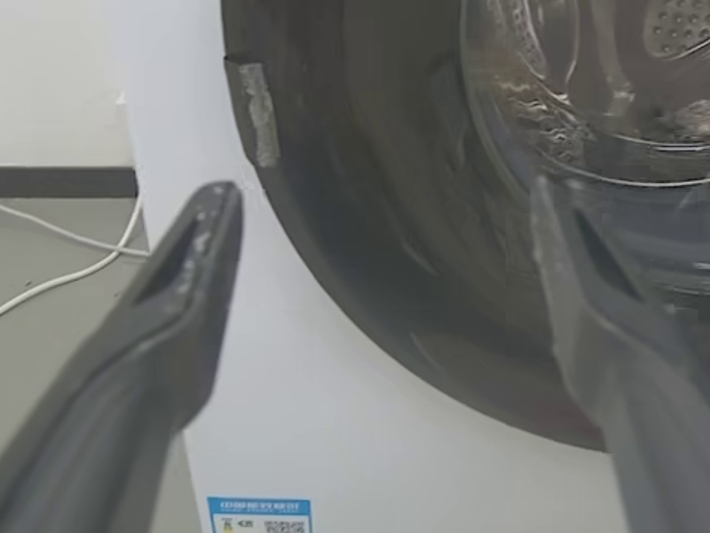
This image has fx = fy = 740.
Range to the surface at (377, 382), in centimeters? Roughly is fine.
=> about 45 centimeters
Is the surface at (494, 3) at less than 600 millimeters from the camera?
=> yes
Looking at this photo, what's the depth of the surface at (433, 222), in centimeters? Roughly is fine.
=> about 35 centimeters
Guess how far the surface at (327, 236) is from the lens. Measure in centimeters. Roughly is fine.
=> about 35 centimeters
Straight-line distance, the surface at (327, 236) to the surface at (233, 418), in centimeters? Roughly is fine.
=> about 18 centimeters
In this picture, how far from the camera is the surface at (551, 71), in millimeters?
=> about 368 millimeters
